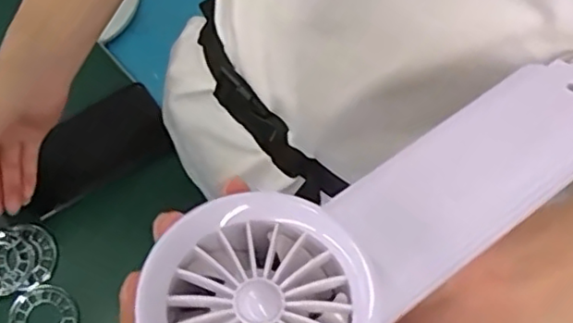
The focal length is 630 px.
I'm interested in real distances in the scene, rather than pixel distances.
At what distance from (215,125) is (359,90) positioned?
15.2cm

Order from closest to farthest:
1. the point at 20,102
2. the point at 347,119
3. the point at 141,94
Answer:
the point at 347,119 < the point at 20,102 < the point at 141,94

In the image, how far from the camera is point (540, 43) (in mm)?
245

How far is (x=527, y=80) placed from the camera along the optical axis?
0.228 metres

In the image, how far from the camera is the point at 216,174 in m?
0.428

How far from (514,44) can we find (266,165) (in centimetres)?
18.6

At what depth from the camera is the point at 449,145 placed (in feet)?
0.705

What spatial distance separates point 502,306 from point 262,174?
0.220 meters

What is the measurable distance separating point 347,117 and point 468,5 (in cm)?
8.2

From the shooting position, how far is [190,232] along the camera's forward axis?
0.572 ft

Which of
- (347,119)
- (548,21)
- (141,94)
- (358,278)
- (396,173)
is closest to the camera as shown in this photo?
(358,278)

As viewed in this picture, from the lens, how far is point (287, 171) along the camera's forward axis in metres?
0.391

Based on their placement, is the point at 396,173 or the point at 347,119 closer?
the point at 396,173

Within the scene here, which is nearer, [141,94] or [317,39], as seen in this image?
[317,39]

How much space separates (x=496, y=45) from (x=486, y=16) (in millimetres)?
15

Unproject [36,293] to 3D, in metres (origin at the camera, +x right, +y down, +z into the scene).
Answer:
(-0.222, 0.117, 0.545)

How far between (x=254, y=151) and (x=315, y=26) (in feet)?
0.460

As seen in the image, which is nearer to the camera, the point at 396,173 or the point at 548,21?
the point at 396,173

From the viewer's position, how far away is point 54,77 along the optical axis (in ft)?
1.452

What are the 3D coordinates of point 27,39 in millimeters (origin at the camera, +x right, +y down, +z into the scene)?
(-179, -84, 424)

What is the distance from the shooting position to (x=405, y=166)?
0.211 metres

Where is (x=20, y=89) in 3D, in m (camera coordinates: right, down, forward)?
(-0.189, -0.051, 0.436)

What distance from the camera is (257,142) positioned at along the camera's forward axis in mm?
397
